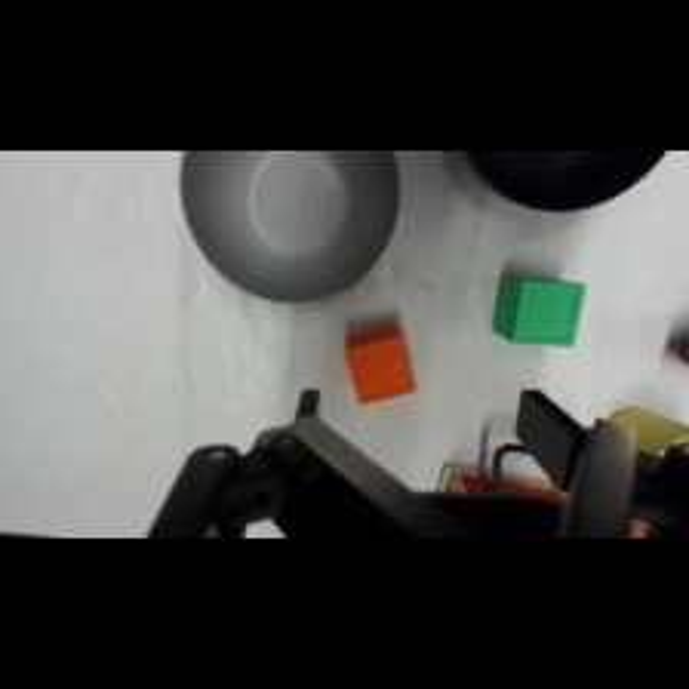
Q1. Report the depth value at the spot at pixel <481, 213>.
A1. roughly 14.1 in

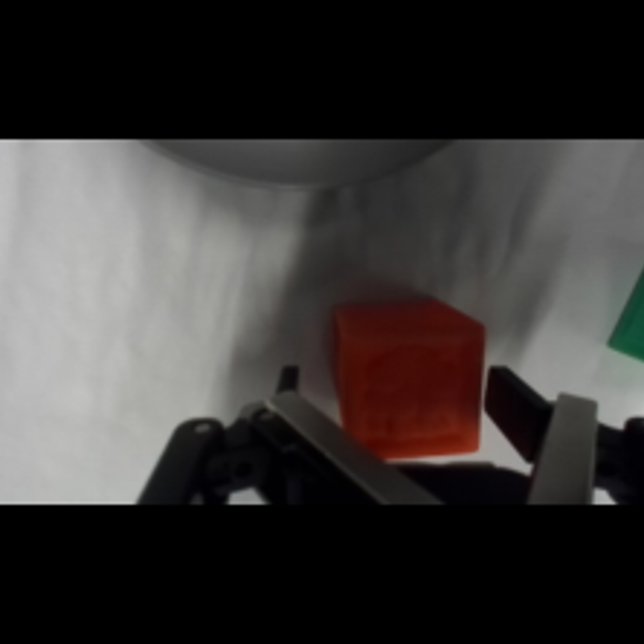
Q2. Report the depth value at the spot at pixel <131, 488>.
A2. roughly 8.0 in

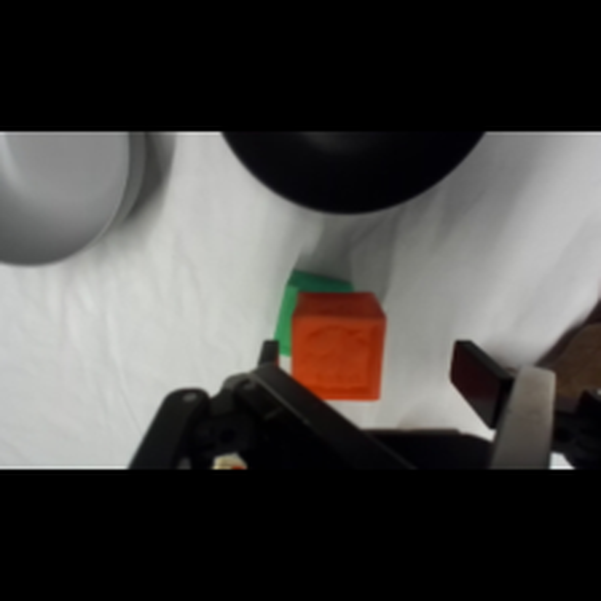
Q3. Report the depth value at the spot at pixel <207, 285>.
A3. roughly 11.4 in

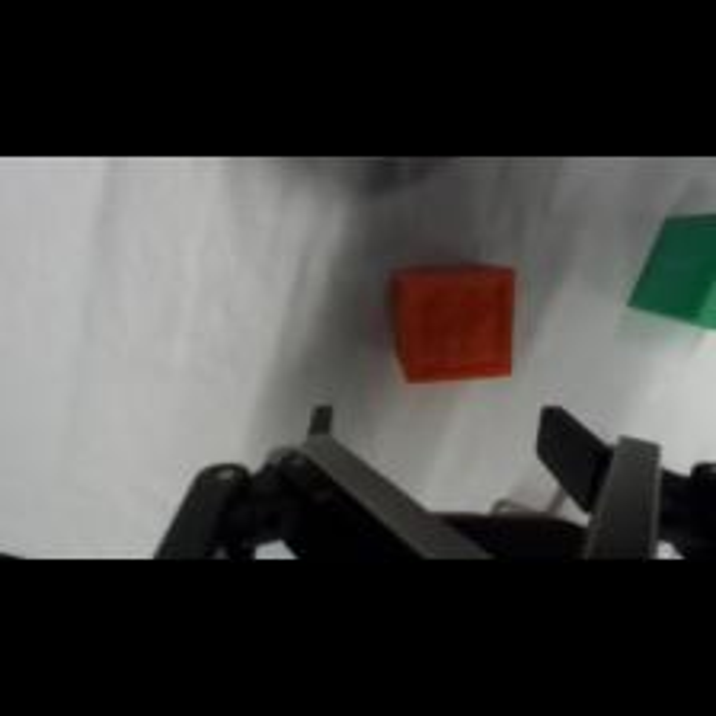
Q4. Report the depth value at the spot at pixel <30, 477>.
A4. roughly 10.7 in

